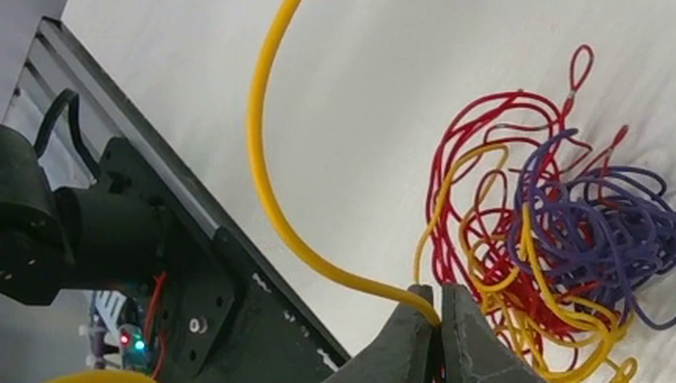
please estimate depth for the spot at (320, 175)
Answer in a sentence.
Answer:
The spot at (320, 175) appears at a camera distance of 37.4 cm.
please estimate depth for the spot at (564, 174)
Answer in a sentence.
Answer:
The spot at (564, 174) appears at a camera distance of 26.6 cm.
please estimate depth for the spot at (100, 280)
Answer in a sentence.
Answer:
The spot at (100, 280) appears at a camera distance of 42.6 cm.
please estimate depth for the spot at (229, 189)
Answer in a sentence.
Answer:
The spot at (229, 189) appears at a camera distance of 43.1 cm.
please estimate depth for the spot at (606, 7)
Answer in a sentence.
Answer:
The spot at (606, 7) appears at a camera distance of 26.6 cm.
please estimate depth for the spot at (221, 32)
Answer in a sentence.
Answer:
The spot at (221, 32) appears at a camera distance of 46.3 cm.
